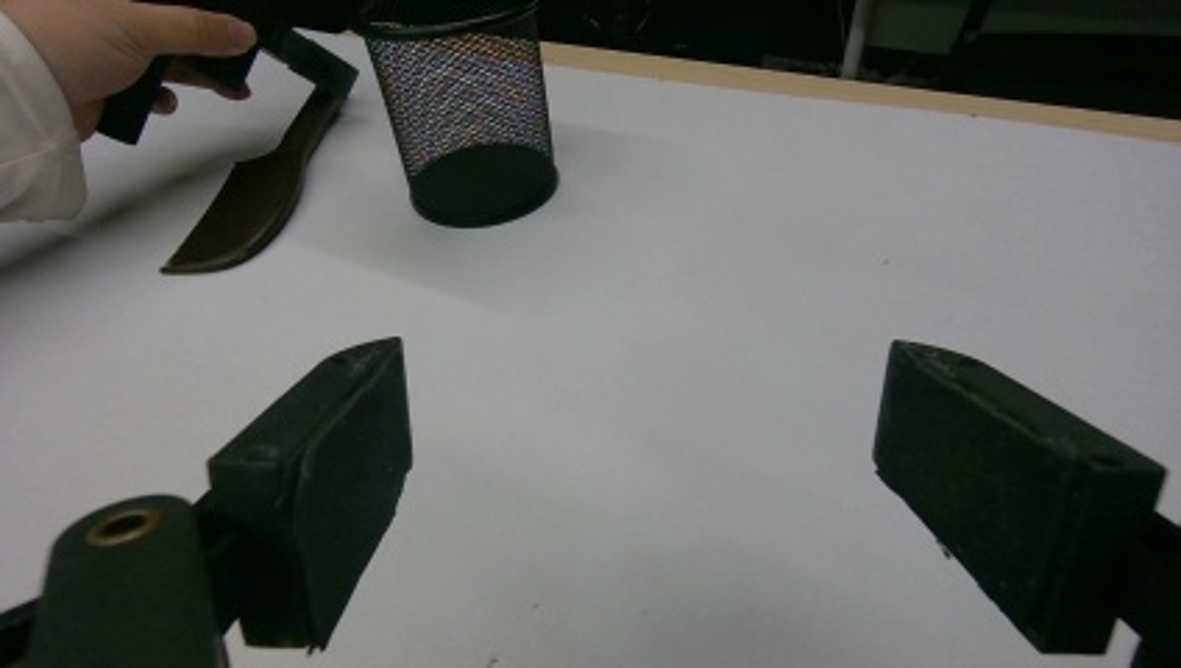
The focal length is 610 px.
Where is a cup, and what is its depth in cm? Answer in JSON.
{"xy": [452, 48], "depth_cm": 25.4}
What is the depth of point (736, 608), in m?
0.169
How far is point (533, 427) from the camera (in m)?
0.220
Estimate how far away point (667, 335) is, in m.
0.248
